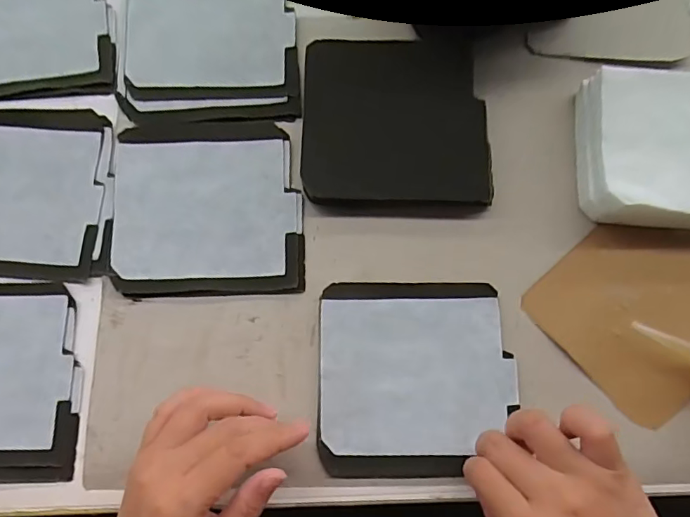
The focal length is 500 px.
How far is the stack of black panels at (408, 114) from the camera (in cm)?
37.0
